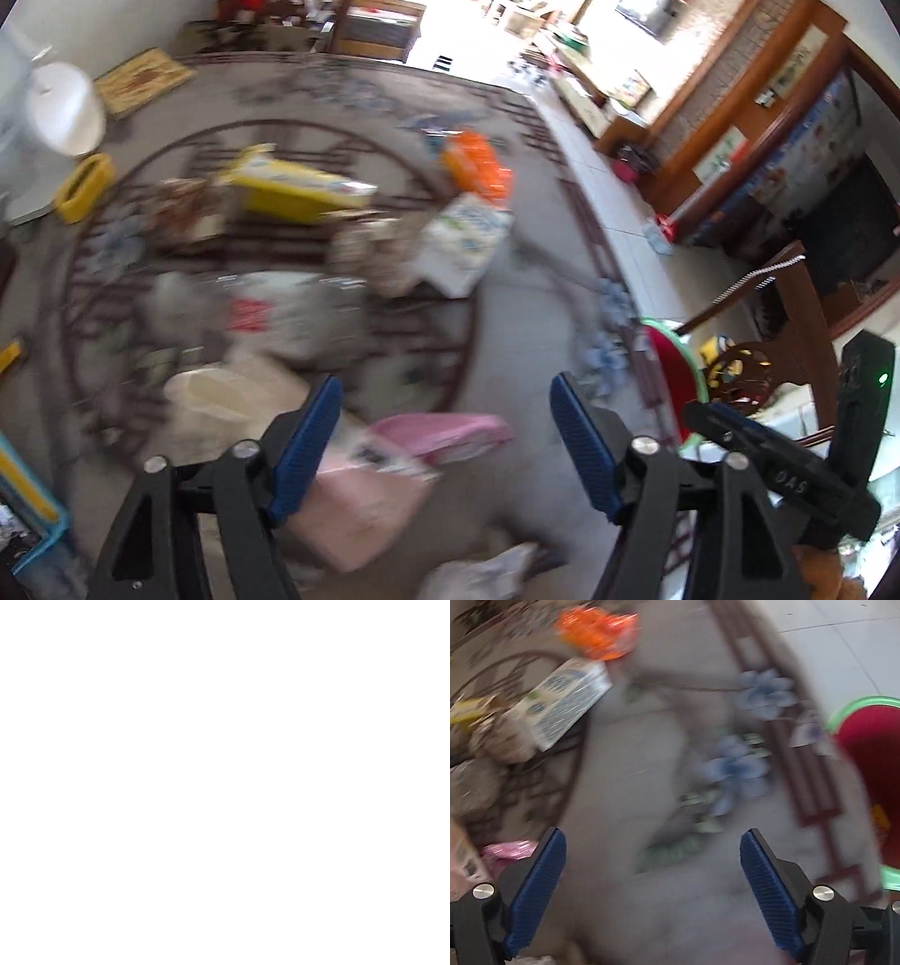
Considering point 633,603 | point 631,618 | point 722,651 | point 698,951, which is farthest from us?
point 633,603

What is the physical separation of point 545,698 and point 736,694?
20.1 cm

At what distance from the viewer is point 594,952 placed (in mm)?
223

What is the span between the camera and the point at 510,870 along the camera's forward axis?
8.6 centimetres

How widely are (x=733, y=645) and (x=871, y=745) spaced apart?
277mm

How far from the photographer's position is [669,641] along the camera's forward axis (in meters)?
0.346

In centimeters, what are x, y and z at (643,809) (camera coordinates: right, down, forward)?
(-2.8, 2.5, 26.6)

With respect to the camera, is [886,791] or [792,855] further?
[886,791]

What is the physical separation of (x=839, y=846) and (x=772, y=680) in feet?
0.590

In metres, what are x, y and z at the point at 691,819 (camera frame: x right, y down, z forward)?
(0.014, 0.032, 0.253)

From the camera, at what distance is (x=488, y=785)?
11.67 inches

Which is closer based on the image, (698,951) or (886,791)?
(698,951)

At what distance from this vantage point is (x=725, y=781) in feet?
0.849

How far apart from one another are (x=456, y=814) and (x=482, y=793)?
5.7cm

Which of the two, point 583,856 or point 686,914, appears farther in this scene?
point 583,856

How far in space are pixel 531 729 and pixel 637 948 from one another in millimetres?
228

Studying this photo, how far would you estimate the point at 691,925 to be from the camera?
0.217 meters

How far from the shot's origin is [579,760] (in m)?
0.306

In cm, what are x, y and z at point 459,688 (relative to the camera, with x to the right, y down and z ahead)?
(-43.0, -18.2, 45.7)

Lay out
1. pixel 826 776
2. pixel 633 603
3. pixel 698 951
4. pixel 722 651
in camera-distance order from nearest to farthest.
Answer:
pixel 698 951 → pixel 826 776 → pixel 722 651 → pixel 633 603

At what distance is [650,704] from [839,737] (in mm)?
251

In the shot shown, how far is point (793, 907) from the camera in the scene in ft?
0.251

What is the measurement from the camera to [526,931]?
0.242 feet
